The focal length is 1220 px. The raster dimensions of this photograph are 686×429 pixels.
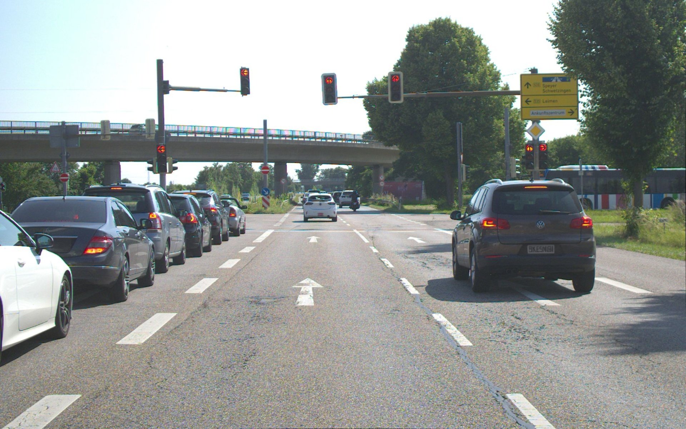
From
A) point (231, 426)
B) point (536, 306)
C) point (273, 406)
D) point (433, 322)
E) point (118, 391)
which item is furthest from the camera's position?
point (536, 306)

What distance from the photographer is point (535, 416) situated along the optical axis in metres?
8.25

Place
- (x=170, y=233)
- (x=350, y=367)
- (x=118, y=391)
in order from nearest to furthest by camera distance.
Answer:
(x=118, y=391), (x=350, y=367), (x=170, y=233)

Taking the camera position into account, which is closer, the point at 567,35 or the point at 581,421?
the point at 581,421

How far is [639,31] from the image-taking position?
38.1 metres

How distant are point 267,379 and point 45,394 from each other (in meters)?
1.78

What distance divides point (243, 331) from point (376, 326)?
1549 millimetres

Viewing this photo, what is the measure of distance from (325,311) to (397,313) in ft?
2.97

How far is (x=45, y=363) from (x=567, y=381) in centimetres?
450

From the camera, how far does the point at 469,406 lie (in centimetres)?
854

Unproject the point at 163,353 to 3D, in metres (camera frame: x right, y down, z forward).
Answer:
(-1.64, 1.32, 11.31)

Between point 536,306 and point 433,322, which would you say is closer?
point 433,322

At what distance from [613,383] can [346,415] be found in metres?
2.53

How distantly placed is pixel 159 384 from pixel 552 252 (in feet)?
28.7

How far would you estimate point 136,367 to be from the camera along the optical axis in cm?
1046

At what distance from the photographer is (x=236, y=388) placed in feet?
30.7

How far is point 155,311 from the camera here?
49.5ft

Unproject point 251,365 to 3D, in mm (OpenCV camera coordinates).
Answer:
(-771, 1330, 10566)

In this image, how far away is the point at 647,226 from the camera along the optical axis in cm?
3964

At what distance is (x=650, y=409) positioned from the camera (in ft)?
28.0

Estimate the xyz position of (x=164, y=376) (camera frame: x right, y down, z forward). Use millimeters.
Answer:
(-1439, 1343, 9974)

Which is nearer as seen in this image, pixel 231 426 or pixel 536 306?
pixel 231 426

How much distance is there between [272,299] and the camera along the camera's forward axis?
16.9 metres
